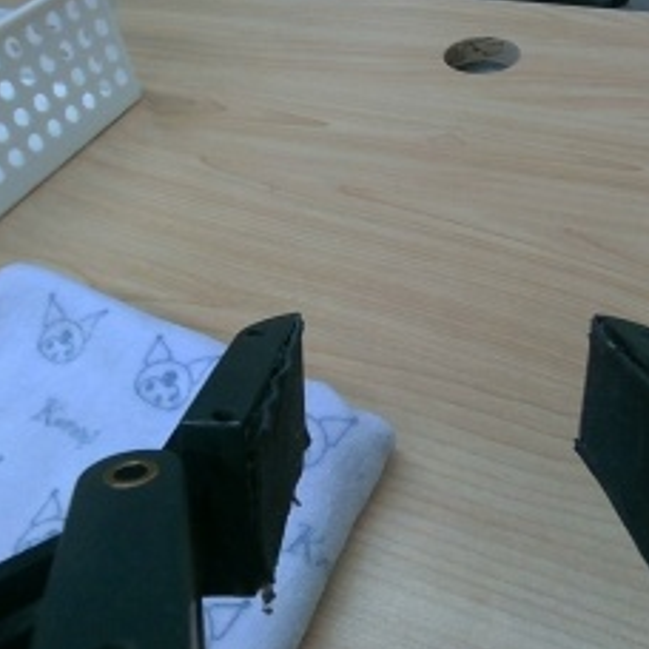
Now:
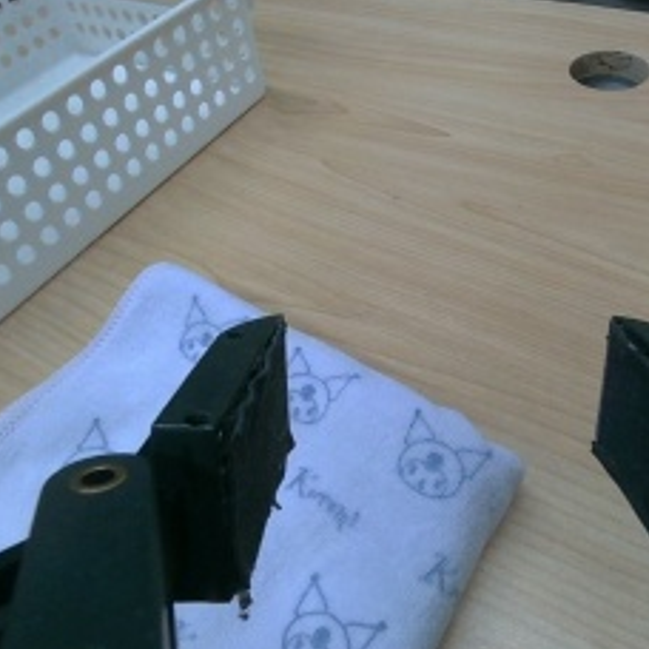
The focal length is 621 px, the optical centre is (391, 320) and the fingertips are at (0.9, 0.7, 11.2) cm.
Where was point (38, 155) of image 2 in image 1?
out of view
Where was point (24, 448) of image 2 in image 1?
out of view
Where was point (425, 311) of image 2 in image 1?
[303, 294]
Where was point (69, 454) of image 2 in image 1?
out of view
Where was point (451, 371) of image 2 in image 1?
[327, 349]
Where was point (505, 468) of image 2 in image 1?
[372, 433]
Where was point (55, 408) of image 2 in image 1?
out of view
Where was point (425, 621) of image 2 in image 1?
[291, 594]
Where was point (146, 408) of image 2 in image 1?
[2, 413]
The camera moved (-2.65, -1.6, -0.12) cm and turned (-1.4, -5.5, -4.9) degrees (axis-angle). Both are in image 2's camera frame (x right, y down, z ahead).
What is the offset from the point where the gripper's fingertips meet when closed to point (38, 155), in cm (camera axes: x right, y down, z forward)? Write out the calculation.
Match in image 1: out of view, so can't triangulate
Estimated depth ≈ 28.3 cm
Right of the camera ≈ -16.3 cm
Down from the camera ≈ -7.6 cm
Offset = (right, down, depth) − fingertips = (-16.3, -7.6, 28.3) − (0.9, 0.7, 11.2) = (-17.2, -8.3, 17.1) cm
Would closing now pinch that exact spot? no
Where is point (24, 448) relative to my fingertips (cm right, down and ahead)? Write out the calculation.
Match in image 1: out of view, so can't triangulate
Estimated depth ≈ 22.0 cm
Right of the camera = (x − centre x) × depth ÷ focal length = (24 − 391) × 22.0 ÷ 621 = -13.0 cm
Down from the camera = (y − centre y) × depth ÷ focal length = (448 − 320) × 22.0 ÷ 621 = 4.5 cm
Offset = (right, down, depth) − fingertips = (-13.0, 4.5, 22.0) − (0.9, 0.7, 11.2) = (-13.9, 3.8, 10.8) cm
Would closing now pinch that exact spot? no
